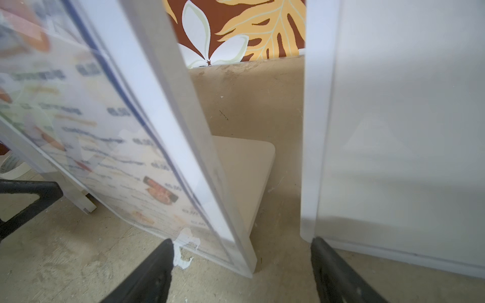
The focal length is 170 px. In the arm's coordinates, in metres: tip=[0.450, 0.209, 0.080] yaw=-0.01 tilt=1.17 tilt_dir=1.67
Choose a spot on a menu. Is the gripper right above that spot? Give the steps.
Menu: pixel (63, 102)
Going straight down, the gripper lands at: (261, 265)
Gap right in the image ≈ -0.054 m
Gap up in the image ≈ 0.036 m
Image right, in the arm's axes = (cos(yaw), sin(yaw)) = (cos(-0.01), sin(-0.01)) = (1.000, -0.010)
Image up, in the arm's axes = (-sin(yaw), cos(yaw)) = (0.010, 1.000)
Move = gap right × image right + gap up × image up = -0.054 × (1.000, -0.010) + 0.036 × (0.010, 1.000) = (-0.054, 0.037) m
Target = tip + move = (0.450, 0.209) + (-0.054, 0.037) = (0.396, 0.246) m
Distance to move = √((-0.054)² + 0.037²) = 0.065 m
Lined up (within 0.02 m)? 0.065 ≥ 0.02, so no
